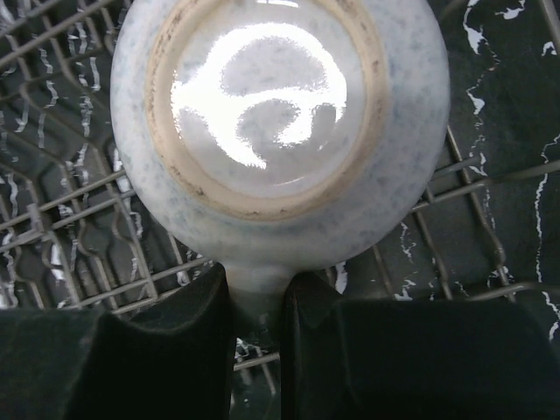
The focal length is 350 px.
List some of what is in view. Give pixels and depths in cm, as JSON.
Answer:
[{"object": "speckled white cup", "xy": [280, 114], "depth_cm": 7.4}]

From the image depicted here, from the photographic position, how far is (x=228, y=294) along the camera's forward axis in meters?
0.089

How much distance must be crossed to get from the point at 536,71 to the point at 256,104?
0.581 ft

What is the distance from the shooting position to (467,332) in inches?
1.29

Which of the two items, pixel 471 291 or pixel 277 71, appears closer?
pixel 277 71

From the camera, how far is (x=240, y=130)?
76 mm

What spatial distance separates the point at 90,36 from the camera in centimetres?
22.2

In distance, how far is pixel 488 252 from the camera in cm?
18.6

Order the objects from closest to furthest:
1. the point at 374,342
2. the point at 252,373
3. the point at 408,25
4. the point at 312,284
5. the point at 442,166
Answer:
the point at 374,342, the point at 408,25, the point at 312,284, the point at 442,166, the point at 252,373

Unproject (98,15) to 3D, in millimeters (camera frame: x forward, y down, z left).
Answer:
(218, -127, 117)

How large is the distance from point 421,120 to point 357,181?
1.9 centimetres

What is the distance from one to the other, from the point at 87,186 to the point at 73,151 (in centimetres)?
2.7

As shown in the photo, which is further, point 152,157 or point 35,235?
point 35,235

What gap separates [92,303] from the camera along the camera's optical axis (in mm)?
235

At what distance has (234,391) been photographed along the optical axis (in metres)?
0.094

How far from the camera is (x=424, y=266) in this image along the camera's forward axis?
0.635ft

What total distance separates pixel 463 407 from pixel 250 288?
75 mm

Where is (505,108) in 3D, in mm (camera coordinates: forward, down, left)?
(179, -55, -118)
